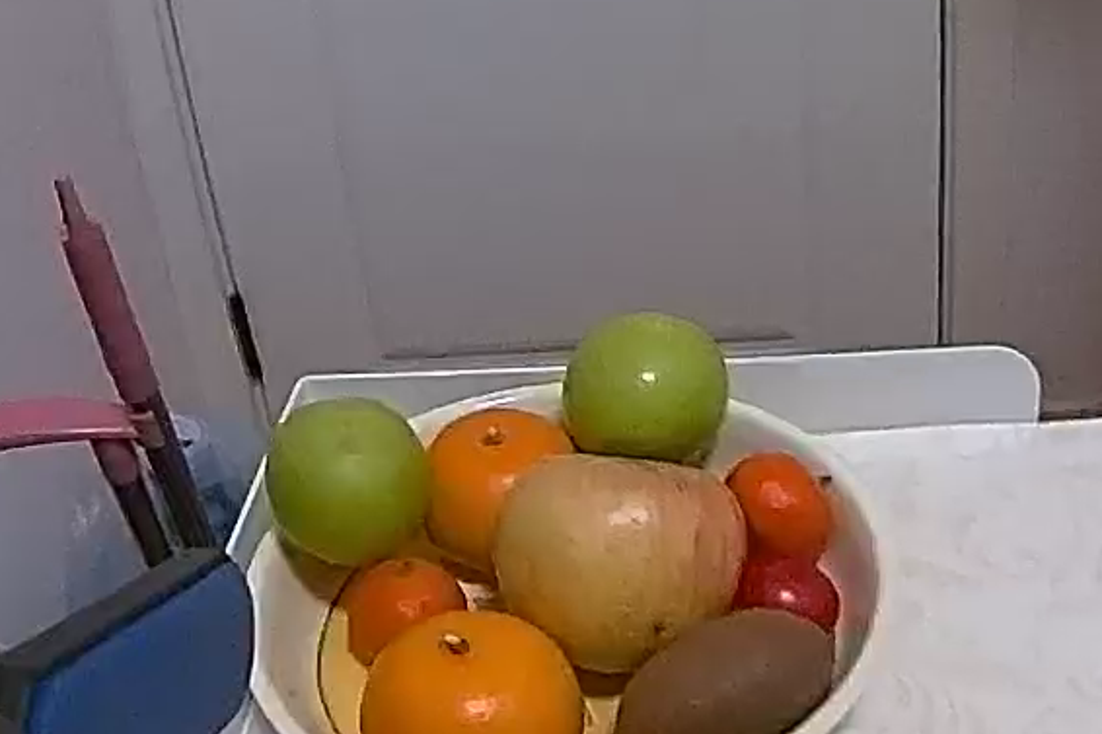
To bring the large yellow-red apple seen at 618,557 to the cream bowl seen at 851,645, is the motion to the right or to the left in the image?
right
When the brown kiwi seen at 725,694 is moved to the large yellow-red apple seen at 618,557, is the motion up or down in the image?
up
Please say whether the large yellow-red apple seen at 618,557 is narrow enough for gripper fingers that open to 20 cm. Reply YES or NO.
YES
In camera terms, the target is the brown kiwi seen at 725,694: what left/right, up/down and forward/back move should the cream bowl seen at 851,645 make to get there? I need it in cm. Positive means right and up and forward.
[-3.8, -0.1, -4.5]
